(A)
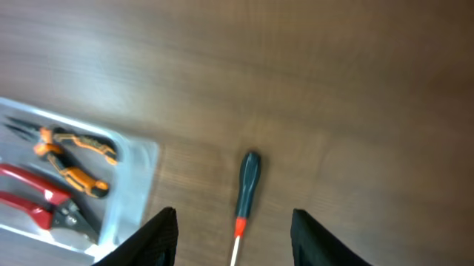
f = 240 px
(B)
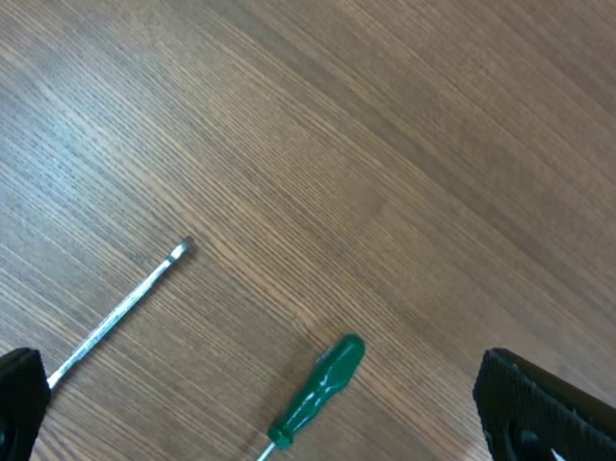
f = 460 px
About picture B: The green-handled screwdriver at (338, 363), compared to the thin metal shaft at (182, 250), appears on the right side in the image.
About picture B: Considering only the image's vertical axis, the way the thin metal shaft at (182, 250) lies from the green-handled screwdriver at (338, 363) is up.
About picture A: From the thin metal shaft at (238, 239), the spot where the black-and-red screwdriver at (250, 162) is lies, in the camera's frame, 1.4 cm right, 9.0 cm up and 1.2 cm back.
